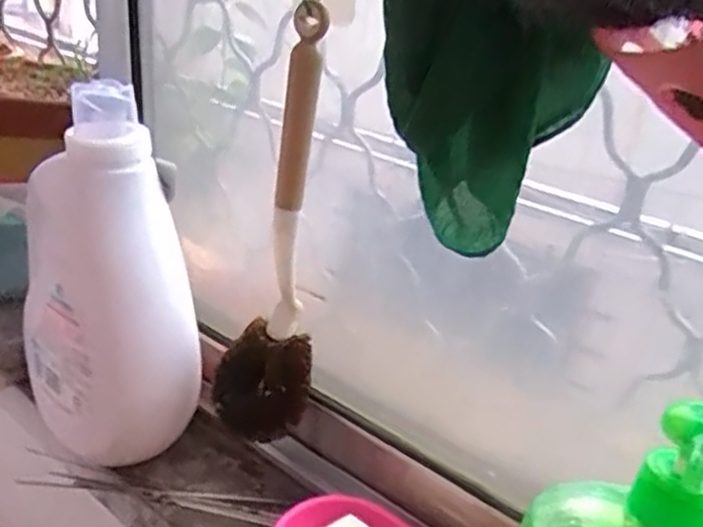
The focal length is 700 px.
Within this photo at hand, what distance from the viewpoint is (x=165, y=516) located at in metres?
0.57

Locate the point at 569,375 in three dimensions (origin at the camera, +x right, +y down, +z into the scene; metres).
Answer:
(0.191, 0.098, 0.615)

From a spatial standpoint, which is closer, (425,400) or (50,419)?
(50,419)

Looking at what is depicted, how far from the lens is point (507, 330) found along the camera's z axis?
0.64 metres

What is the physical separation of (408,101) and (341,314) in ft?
1.47

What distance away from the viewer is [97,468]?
61.3 centimetres

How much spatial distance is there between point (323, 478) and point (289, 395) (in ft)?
0.29

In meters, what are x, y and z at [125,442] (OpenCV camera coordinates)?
(-0.194, 0.154, 0.604)

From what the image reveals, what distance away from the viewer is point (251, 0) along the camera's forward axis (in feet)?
4.09

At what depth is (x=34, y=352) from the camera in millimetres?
623

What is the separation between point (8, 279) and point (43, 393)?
0.13 meters

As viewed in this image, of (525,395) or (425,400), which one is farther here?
(425,400)

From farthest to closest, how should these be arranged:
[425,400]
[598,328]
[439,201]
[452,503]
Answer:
[425,400] > [598,328] > [452,503] > [439,201]

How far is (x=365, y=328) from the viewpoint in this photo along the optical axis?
76.6 centimetres

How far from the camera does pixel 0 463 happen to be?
116.6cm

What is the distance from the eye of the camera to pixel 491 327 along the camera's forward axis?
655 mm

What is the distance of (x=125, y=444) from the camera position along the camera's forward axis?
60.5 centimetres

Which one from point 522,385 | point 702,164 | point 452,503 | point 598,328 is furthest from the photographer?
point 522,385

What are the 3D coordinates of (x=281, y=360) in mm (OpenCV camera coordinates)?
(-56, 76, 555)

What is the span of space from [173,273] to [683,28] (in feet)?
1.41

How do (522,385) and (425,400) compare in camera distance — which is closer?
(522,385)

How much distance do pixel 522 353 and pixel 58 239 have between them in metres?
0.41

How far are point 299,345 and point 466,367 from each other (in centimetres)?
20.6
